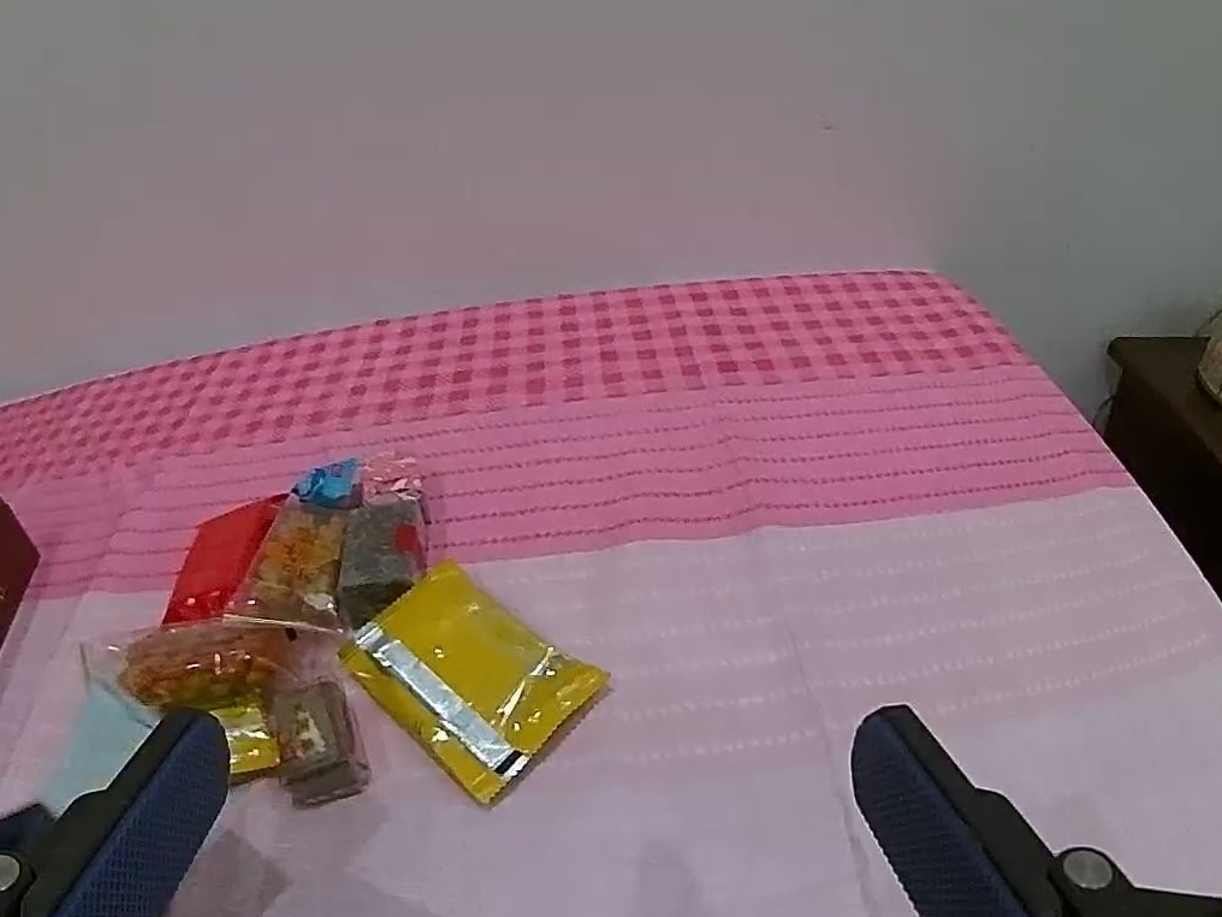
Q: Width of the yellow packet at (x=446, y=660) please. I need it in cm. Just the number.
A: 6.5
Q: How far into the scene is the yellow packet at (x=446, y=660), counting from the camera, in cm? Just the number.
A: 30.0
